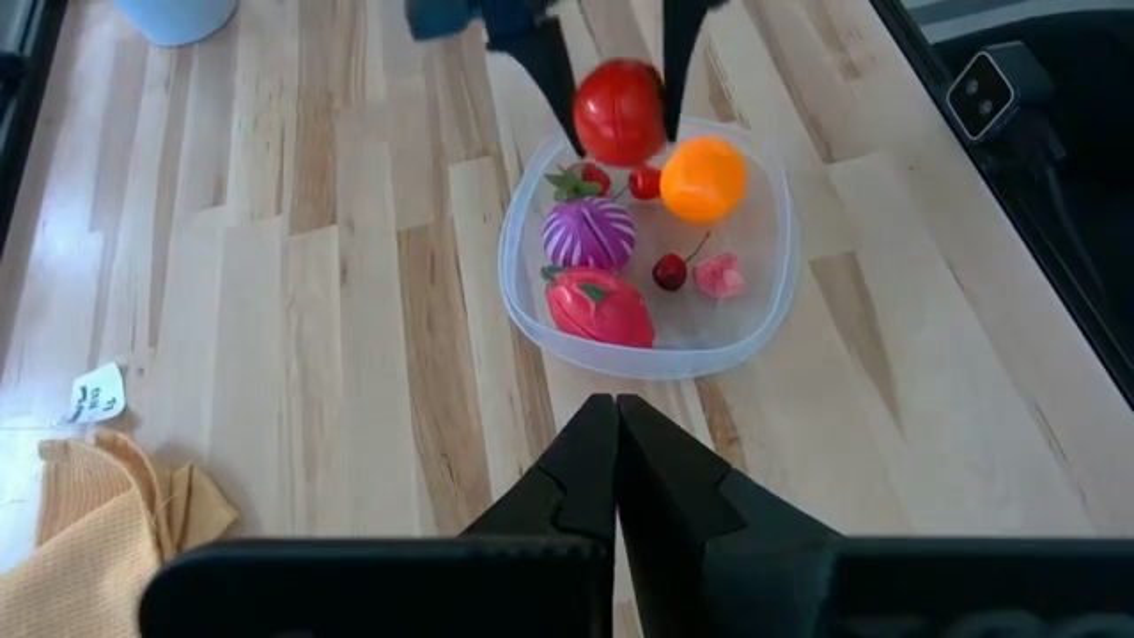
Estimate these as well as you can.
From the lens, the red tomato near (x=621, y=126) is about 25.8 centimeters away.
From the lens, the yellow-tan cloth is about 34.1 centimeters away.
From the lens, the orange fruit is about 35.5 centimeters away.
Straight-line distance, the red tomato near (x=621, y=126) to the orange fruit near (x=702, y=174): 11.4 centimeters.
To grasp the orange fruit, the gripper must open about 5.2 centimeters.
